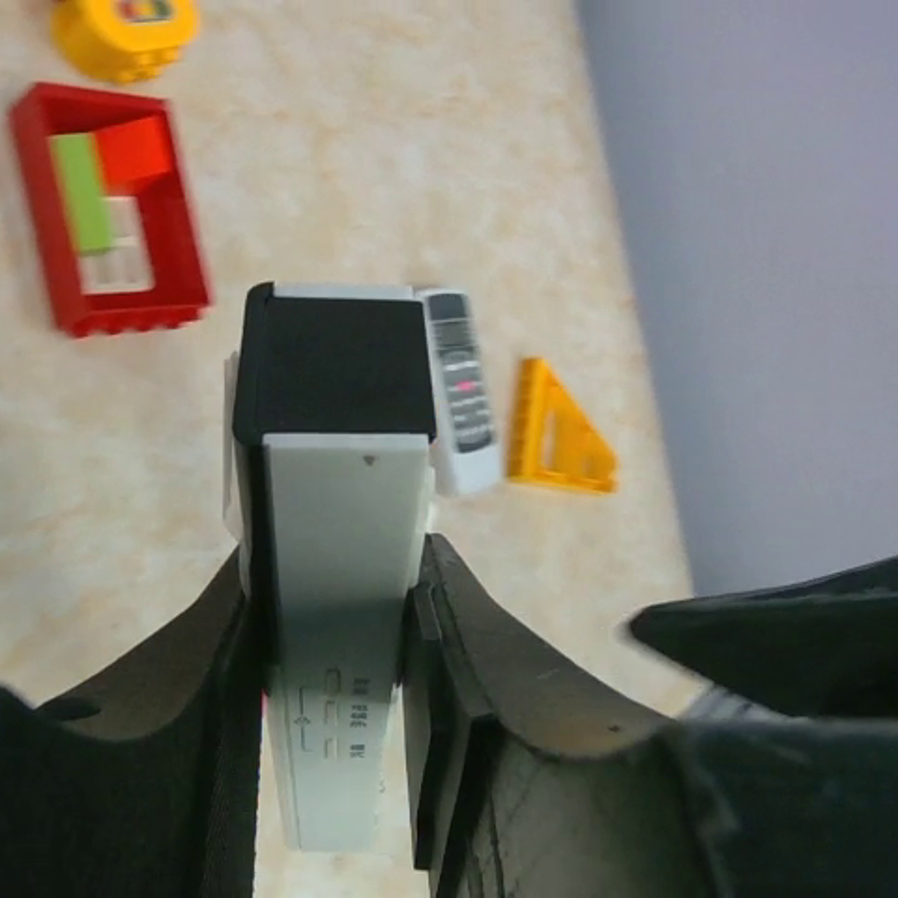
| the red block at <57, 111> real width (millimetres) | 68 |
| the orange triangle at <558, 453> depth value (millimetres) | 616 |
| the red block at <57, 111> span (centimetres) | 10.1 |
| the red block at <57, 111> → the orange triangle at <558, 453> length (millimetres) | 422 |
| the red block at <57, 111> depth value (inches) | 13.2 |
